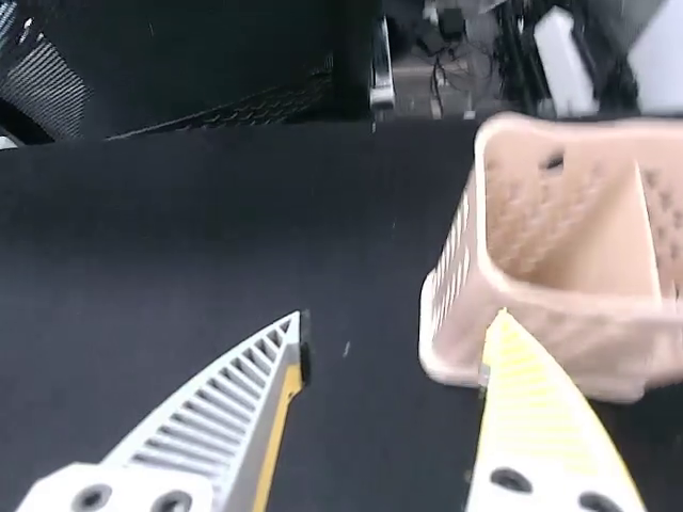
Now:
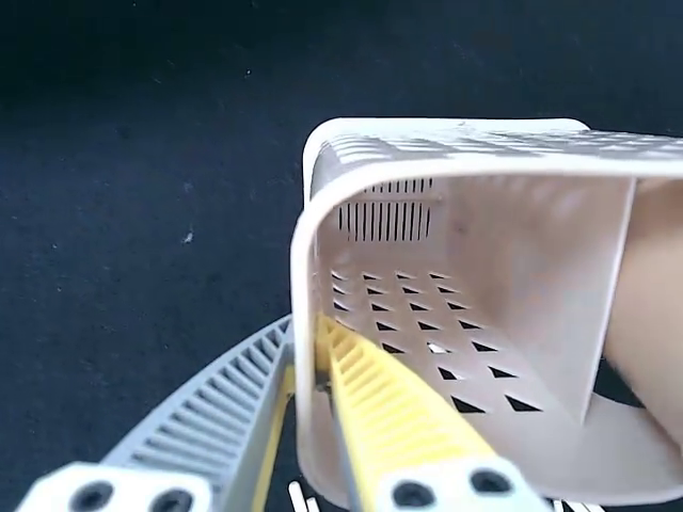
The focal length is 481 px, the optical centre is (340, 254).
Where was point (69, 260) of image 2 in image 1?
hidden
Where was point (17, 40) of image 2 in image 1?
[250, 227]
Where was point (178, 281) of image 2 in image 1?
[348, 401]
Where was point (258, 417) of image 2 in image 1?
on the gripper
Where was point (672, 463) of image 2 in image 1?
out of view
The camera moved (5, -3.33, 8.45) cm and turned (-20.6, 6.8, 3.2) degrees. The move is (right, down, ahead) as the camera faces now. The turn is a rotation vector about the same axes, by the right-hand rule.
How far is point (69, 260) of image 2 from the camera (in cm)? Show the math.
Same point in image 1: hidden, so can't triangulate
Estimated depth ≈ 23.8 cm
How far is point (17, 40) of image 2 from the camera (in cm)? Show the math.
Same point in image 1: (250, 227)
Lens distortion: small
Without the rotation = (250, 227) rotated by (20.6, -6.8, -3.2) degrees = (171, 45)
Parallax in x = 171 - 17 = 154 px
Pixels from centre = 171 - 340 = -169 px
Depth = (focal length × move right - pixels from centre × move ahead) / parallax = (481 × 5 - (-169) × 8.45) / 154 = (2405 - (-1428.05)) / 154 = 3833.05 / 154 = 24.9 cm
